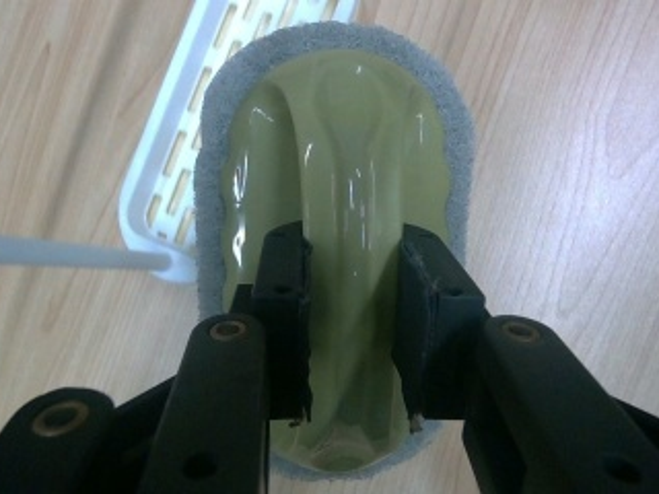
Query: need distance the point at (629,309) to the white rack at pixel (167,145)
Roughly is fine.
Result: 21 centimeters
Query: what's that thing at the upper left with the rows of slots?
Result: a white plastic slotted tray or rack
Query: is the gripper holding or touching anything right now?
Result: yeah, its jaws are on either side of the raised green handle of a sponge scrubber.
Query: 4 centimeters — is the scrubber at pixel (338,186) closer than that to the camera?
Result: No
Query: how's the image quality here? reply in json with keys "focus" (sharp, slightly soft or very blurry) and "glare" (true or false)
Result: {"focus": "slightly soft", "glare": true}
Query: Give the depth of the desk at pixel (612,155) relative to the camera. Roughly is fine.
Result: 19 centimeters
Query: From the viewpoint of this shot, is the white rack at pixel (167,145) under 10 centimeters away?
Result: No
